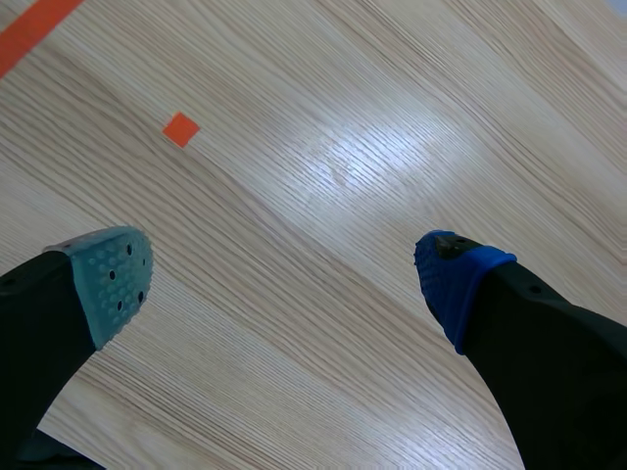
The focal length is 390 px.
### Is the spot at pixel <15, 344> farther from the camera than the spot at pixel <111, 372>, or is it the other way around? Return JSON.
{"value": "spot at pixel <111, 372>"}

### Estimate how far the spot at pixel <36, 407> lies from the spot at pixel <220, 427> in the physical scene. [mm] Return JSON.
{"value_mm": 214}

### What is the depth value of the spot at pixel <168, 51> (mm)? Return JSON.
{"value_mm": 283}

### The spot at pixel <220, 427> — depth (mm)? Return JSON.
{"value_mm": 267}

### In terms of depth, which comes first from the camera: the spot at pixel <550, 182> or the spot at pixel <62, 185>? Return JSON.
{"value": "spot at pixel <62, 185>"}

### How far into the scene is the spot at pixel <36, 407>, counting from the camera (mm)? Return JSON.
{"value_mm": 79}

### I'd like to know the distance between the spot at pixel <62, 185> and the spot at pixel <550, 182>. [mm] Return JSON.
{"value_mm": 412}

